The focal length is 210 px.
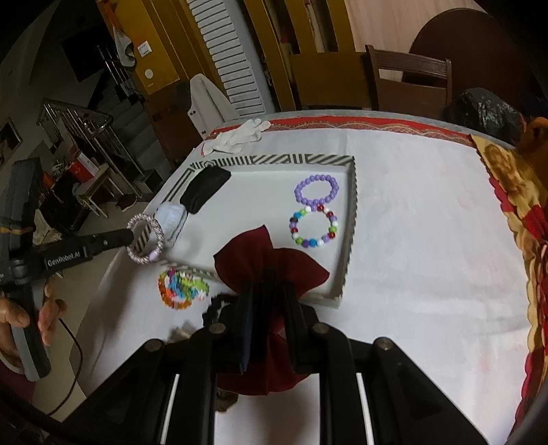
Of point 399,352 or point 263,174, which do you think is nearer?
point 399,352

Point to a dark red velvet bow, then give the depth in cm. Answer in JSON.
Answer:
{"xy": [271, 255], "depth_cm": 12.5}

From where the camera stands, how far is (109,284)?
334 millimetres

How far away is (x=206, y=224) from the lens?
0.342m

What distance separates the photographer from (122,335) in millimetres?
256

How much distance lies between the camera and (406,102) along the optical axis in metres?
0.583

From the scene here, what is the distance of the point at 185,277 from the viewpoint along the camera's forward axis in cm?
27.9

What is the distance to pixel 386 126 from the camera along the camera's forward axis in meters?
0.385

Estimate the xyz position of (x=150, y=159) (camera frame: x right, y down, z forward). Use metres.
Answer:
(-1.363, -0.889, 2.130)

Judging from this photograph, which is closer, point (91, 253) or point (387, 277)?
point (91, 253)

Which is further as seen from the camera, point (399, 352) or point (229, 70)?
point (229, 70)

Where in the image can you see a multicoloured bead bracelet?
[315,228]

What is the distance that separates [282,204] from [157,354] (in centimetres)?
28.3

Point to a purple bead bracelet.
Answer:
[317,190]

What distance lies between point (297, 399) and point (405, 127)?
558 millimetres

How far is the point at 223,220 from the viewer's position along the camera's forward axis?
33.4 cm

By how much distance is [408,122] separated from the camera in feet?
1.241

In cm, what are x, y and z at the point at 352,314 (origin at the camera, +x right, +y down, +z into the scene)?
(9.5, 8.7, 20.1)

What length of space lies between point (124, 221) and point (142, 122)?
148.9cm

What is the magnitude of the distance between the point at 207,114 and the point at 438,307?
1095 millimetres
